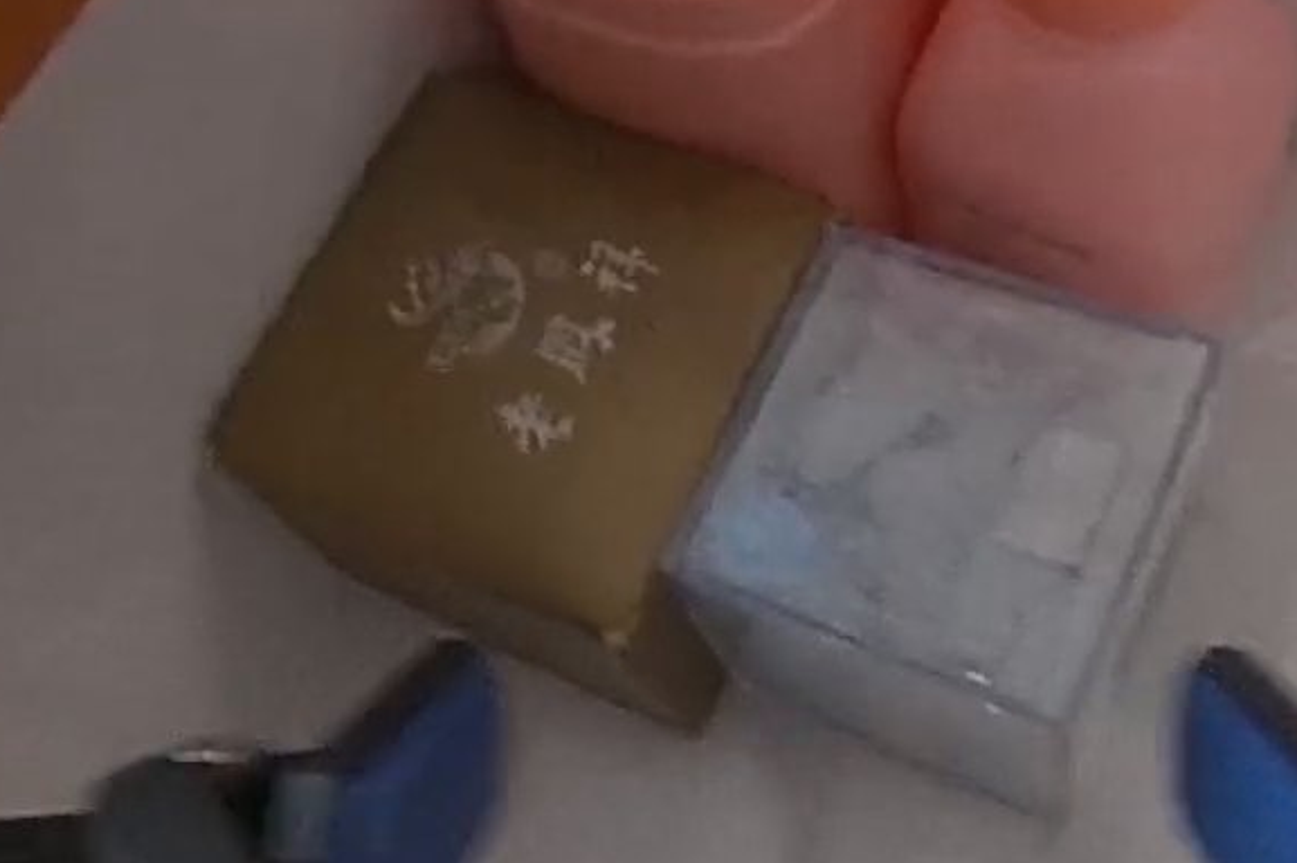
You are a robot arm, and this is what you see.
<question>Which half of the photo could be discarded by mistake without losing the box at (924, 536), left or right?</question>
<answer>left</answer>
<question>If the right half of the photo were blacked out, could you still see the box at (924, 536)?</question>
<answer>no</answer>
